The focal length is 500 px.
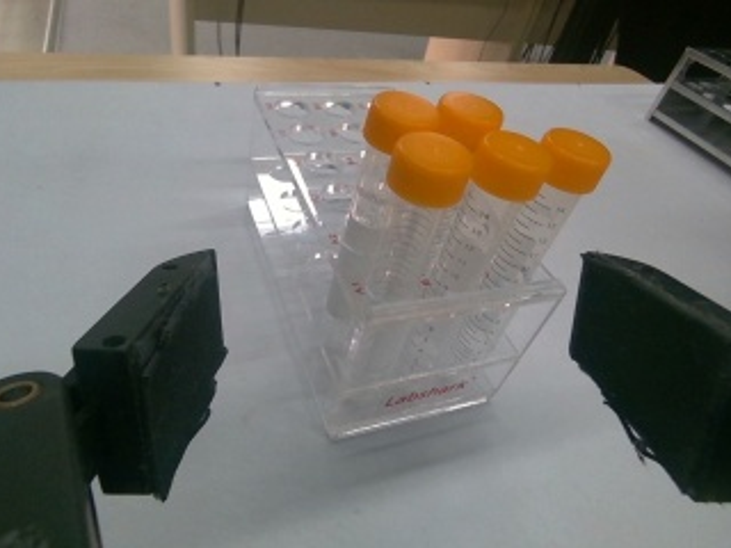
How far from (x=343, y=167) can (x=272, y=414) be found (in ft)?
0.350

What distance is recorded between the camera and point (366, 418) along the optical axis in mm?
205

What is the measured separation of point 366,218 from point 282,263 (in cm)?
10.7

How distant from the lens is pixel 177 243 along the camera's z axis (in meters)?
0.257

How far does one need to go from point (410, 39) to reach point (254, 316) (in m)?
2.491

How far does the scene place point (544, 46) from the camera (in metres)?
1.777

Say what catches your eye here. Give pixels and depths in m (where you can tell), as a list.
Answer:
- clear plastic rack (400, 343)
- white table (35, 192): 0.263 m
- transparent plastic rack (412, 377)

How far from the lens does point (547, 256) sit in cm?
31.5

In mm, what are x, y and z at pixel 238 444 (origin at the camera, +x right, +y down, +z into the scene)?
(-48, 65, 187)

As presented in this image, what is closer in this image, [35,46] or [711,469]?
[711,469]

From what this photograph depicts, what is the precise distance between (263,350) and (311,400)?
0.033 m

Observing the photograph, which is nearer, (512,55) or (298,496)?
(298,496)

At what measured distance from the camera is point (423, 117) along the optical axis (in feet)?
0.465

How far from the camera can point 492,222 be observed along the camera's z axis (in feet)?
0.479

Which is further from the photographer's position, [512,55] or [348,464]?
[512,55]

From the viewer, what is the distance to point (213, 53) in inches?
60.14

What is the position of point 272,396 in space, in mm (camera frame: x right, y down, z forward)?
(-39, 51, 205)

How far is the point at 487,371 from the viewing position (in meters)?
0.208
